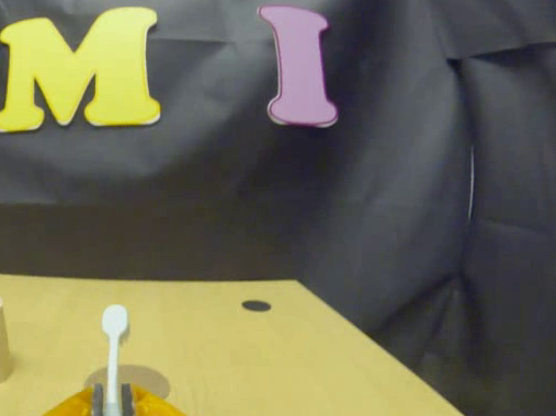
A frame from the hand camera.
lens-to-point (128, 141) distance: 64 cm
point (253, 235) ↔ point (181, 327) distance: 30 cm
estimated depth of point (234, 322): 53 cm
Euclidean distance point (193, 23) to point (329, 8): 34 cm
